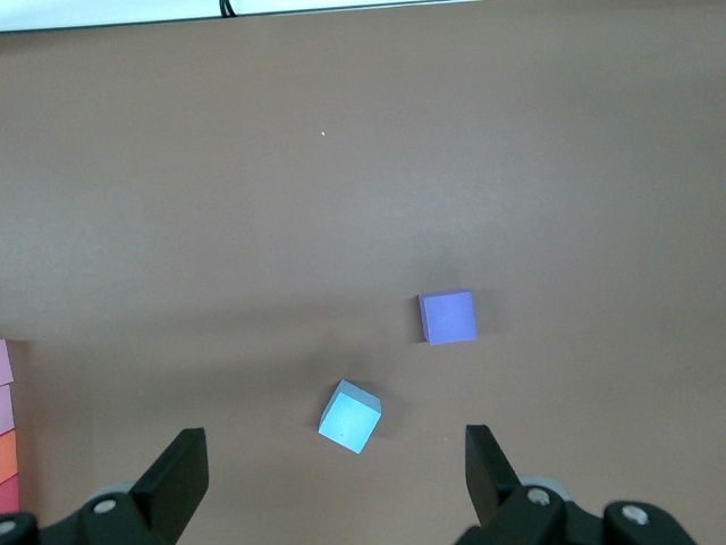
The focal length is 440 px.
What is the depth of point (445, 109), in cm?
59.2
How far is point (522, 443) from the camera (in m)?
0.61
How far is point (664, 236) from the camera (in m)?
0.60
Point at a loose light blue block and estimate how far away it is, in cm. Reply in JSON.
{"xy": [348, 417], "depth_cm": 55.2}
